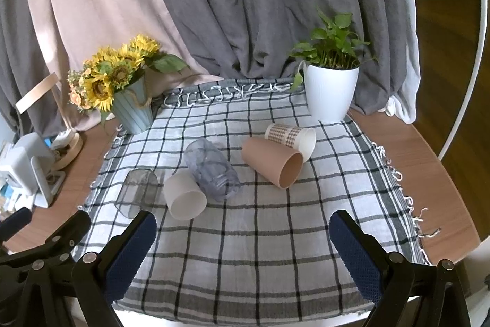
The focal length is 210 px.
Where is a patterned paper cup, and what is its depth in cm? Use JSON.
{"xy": [300, 139], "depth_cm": 39.9}
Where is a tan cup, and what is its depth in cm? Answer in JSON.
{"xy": [274, 160], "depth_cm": 36.6}
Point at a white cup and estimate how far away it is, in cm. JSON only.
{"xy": [186, 201], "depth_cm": 34.7}
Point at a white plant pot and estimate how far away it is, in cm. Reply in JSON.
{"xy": [328, 88], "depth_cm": 45.0}
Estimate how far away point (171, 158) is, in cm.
50.0
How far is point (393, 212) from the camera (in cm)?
31.1
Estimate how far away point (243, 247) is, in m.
0.320
